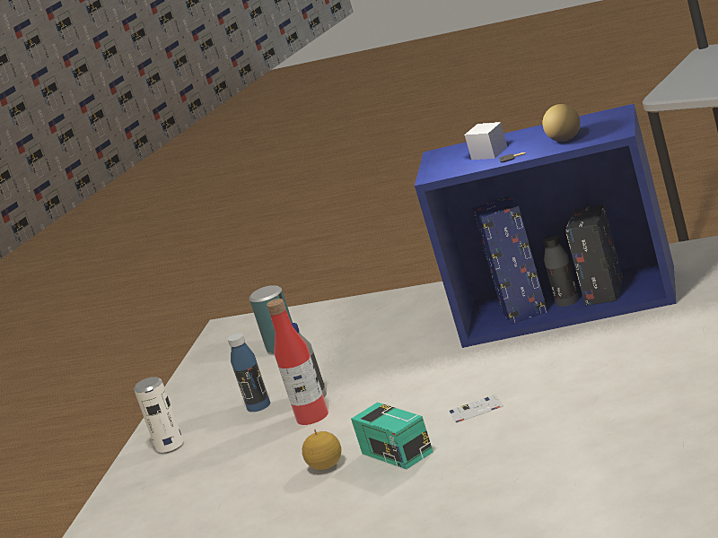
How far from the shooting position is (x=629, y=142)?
336.0 cm

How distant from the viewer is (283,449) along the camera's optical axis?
3.38 metres

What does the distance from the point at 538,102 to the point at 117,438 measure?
7.588 ft

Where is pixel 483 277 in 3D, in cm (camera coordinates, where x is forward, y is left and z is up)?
(368.6, -23.7, -1.6)

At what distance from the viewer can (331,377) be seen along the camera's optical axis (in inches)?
141.80

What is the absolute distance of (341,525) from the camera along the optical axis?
306.9 centimetres

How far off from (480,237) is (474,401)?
16.74 inches

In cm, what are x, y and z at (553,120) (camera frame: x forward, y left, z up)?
(339.7, -34.1, 26.1)

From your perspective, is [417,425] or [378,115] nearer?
[417,425]

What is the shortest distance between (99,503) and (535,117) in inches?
141.11

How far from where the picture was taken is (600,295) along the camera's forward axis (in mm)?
3522

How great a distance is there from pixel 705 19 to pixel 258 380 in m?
4.07

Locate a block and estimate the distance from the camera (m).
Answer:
(485, 141), 3.448 m

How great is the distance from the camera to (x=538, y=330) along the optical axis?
11.569ft

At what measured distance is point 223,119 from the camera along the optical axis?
7.77m

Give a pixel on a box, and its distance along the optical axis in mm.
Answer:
(594, 255), 3491 mm

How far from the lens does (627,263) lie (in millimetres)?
3638

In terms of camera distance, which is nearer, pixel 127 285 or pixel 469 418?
pixel 469 418

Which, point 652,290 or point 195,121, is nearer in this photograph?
point 652,290
